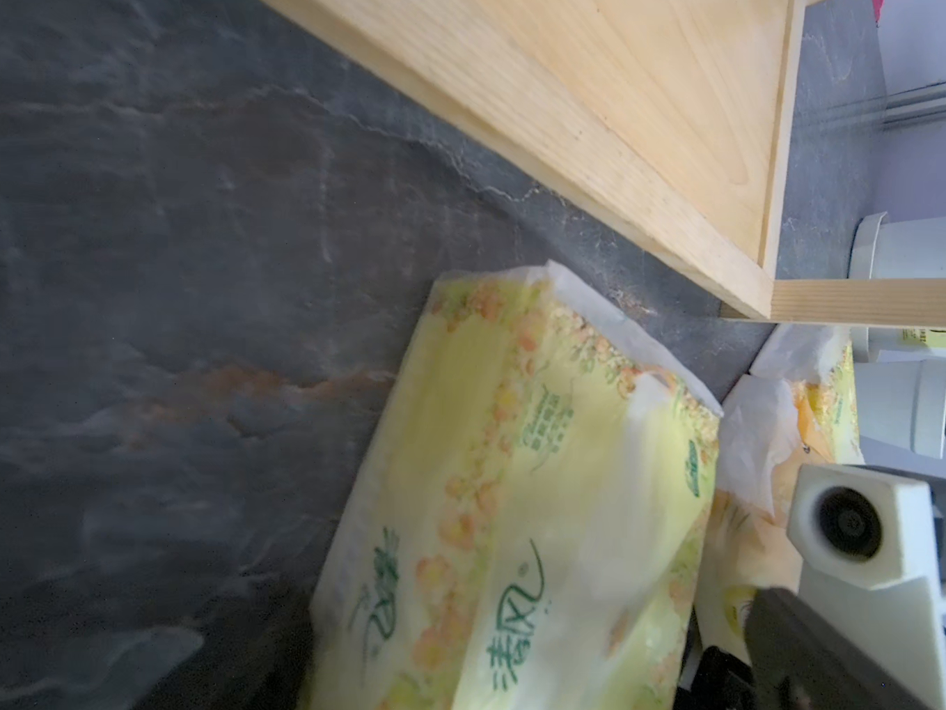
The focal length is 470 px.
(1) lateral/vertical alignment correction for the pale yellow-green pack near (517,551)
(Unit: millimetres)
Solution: 0 left, then 19 up
